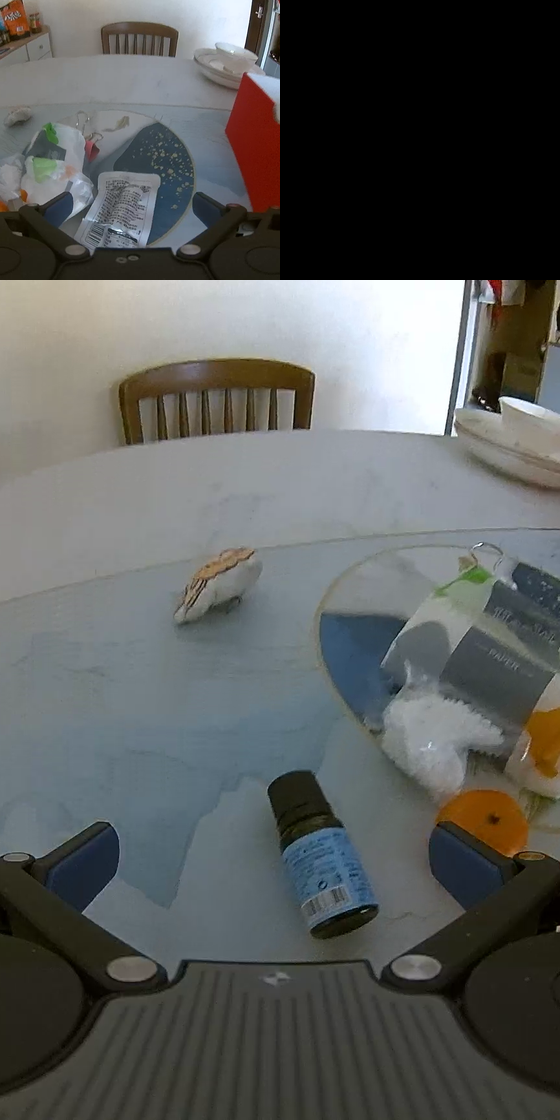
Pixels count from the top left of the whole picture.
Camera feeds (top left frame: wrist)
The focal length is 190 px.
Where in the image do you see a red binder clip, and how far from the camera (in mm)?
[92, 149], 246 mm

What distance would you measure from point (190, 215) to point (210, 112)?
0.218 m

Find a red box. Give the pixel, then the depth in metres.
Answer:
[276,150], 0.165 metres

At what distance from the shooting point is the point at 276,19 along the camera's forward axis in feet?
6.231

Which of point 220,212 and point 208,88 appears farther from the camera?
point 208,88

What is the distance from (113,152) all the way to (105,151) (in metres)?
0.013

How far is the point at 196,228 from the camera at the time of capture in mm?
184

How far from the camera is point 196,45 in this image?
1.118 meters

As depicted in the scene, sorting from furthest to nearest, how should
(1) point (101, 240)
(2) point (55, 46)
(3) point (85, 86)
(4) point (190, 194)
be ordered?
(2) point (55, 46) > (3) point (85, 86) > (4) point (190, 194) > (1) point (101, 240)

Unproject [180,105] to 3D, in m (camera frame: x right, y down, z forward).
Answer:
(0.076, -0.064, 0.358)

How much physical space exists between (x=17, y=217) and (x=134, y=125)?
0.819ft

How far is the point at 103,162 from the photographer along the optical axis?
25.1cm

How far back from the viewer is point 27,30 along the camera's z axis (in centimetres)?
87.3

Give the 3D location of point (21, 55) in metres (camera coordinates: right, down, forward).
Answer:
(-0.600, -0.442, 0.794)

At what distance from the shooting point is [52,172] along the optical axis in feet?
0.551

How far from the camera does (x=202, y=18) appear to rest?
0.989 m

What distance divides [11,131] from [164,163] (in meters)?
0.272

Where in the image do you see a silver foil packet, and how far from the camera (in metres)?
(121, 209), 0.180 metres

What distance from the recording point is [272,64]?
2.233m

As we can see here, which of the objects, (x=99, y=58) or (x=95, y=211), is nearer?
(x=95, y=211)
